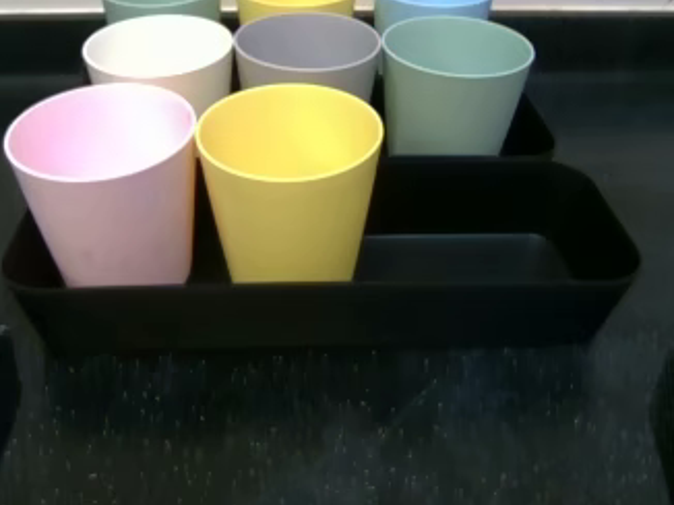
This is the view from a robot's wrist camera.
Prompt: To drag a cursor across this photo from the pink cup seen at (100, 141) to the yellow cup seen at (288, 137), which way would you move the mouse, right or left?
Response: right

Prompt: Hit the pink cup seen at (100, 141) sideways toward the nearest side edge of the frame. Which way is that, right or left?
Response: left

